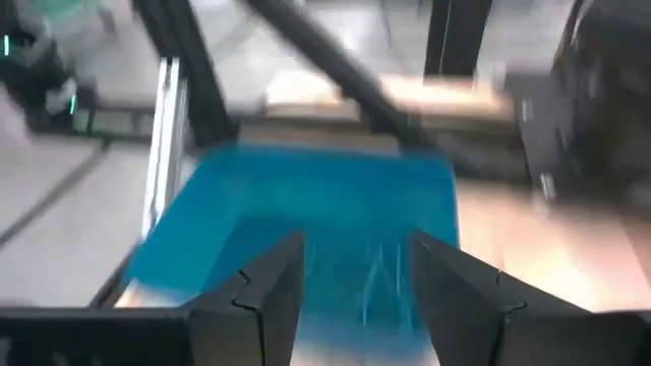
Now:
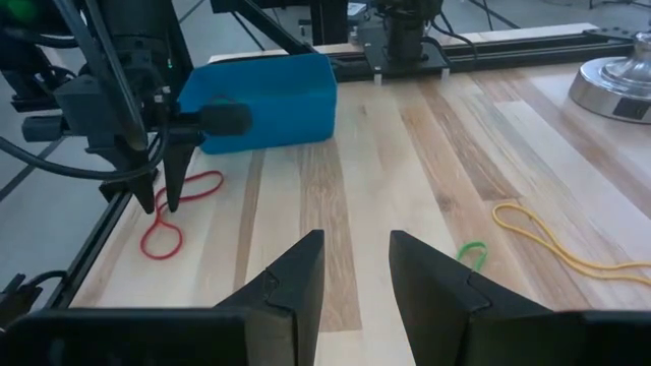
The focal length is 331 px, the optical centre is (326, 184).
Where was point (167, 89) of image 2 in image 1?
moved
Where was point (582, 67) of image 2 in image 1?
out of view
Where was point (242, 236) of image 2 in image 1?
out of view
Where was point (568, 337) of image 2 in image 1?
on the gripper
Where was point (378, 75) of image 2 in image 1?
[546, 197]
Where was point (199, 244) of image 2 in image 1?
out of view
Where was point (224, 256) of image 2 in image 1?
out of view
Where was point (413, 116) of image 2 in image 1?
hidden
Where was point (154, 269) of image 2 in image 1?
out of view
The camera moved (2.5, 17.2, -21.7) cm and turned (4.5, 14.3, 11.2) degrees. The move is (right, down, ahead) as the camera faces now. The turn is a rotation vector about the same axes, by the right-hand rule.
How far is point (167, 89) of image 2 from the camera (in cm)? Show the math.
In image 1: it moved, so can't triangulate
Estimated depth ≈ 28.2 cm
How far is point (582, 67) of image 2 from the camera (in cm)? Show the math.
In image 1: out of view, so can't triangulate
Estimated depth ≈ 44.2 cm
